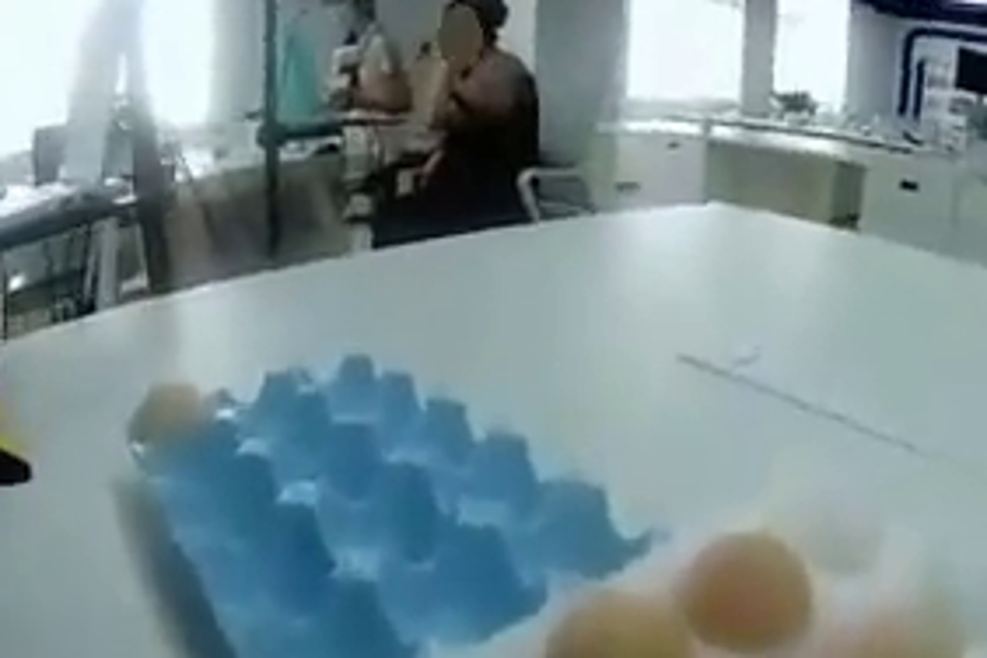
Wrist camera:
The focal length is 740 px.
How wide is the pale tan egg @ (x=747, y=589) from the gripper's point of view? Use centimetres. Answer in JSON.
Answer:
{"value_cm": 3.9}
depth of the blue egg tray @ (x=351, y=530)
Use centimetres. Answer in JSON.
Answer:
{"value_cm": 25.2}
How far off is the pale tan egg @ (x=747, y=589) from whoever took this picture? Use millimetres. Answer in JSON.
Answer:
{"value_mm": 205}
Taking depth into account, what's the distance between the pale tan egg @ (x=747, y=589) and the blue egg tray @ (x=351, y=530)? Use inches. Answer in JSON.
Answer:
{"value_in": 5.5}
